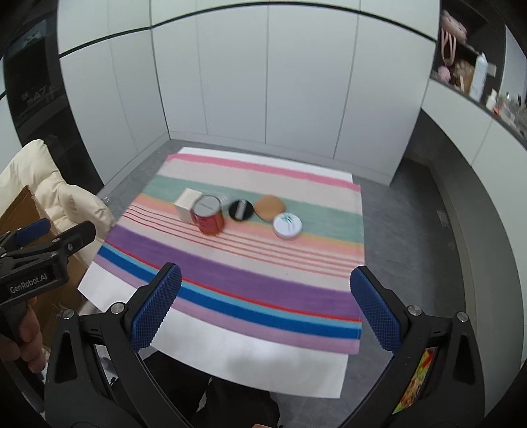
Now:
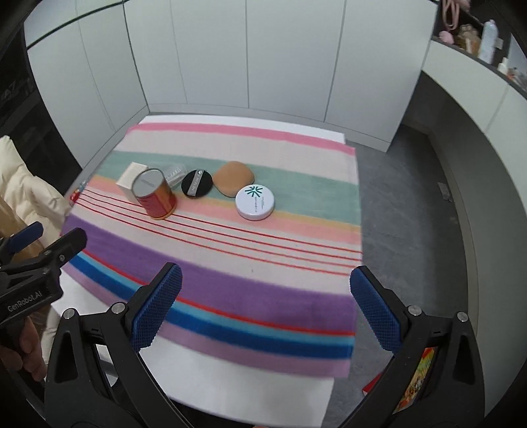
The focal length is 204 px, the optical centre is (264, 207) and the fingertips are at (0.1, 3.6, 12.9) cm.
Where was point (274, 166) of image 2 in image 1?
[300, 200]
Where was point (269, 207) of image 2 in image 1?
[298, 230]
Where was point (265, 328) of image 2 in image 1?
[296, 315]
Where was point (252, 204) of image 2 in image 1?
[286, 228]
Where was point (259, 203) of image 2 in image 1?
[291, 227]
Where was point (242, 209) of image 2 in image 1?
[279, 231]
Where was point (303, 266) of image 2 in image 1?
[322, 271]
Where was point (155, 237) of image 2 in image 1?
[208, 249]
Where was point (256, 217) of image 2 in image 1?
[289, 237]
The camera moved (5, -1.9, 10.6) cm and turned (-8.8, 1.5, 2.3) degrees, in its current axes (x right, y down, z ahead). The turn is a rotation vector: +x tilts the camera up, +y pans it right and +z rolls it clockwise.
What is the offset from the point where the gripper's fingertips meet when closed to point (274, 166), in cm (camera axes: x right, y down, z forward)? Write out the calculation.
Match in image 1: (300, 200)
Lens distortion: small
Without the rotation = (300, 200) rotated by (8.8, -1.5, -2.3) degrees = (294, 167)
Shift in x = 294 − 274 = 20 px
Pixels from centre = 294 − 264 = 30 px
Depth = (focal length × move right − pixels from centre × move ahead) ÷ shift = (204 × 5 − 30 × 10.6) ÷ 20 = (1020 − 318) ÷ 20 = 702 ÷ 20 = 35.1 cm
Right of the camera = (x − centre x) × depth ÷ focal length = (274 − 264) × 35.1 ÷ 204 = 1.7 cm
Down from the camera = (y − centre y) × depth ÷ focal length = (166 − 207) × 35.1 ÷ 204 = -7.1 cm
Offset = (right, down, depth) − fingertips = (1.7, -7.1, 35.1) − (0.1, 3.6, 12.9) = (1.6, -10.7, 22.2) cm
Would closing now pinch that exact spot? no
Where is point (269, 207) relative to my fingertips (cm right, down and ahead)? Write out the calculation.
Match in image 1: (298, 230)
Lens distortion: small
Without the rotation = (298, 230) rotated by (8.8, -1.5, -2.3) degrees = (293, 197)
Shift in x = 293 − 269 = 24 px
Pixels from centre = 293 − 264 = 29 px
Depth = (focal length × move right − pixels from centre × move ahead) ÷ shift = (204 × 5 − 29 × 10.6) ÷ 24 = (1020 − 307.4) ÷ 24 = 712.6 ÷ 24 = 29.7 cm
Right of the camera = (x − centre x) × depth ÷ focal length = (269 − 264) × 29.7 ÷ 204 = 0.7 cm
Down from the camera = (y − centre y) × depth ÷ focal length = (207 − 207) × 29.7 ÷ 204 = 0.0 cm
Offset = (right, down, depth) − fingertips = (0.7, 0.0, 29.7) − (0.1, 3.6, 12.9) = (0.6, -3.6, 16.8) cm
Would closing now pinch that exact spot? no
